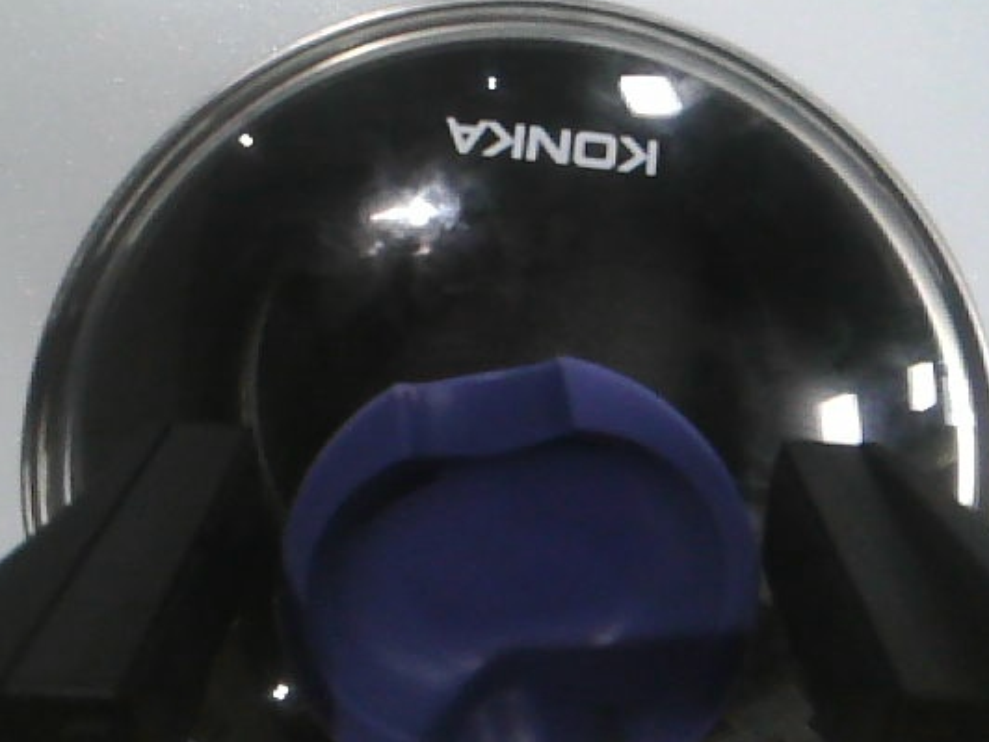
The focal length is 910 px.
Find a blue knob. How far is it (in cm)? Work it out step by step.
Position in the image: (519, 555)
Edge pixels: (285, 566), (757, 566)
Size in the image = 757 - 285 = 472 px
True size ≈ 6.0 cm
Distance = focal length · true size / size in the image = 910 · 6.0 / 472 = 11.6 cm
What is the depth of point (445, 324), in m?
0.157
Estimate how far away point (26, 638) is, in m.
0.074
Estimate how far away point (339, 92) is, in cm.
16.0
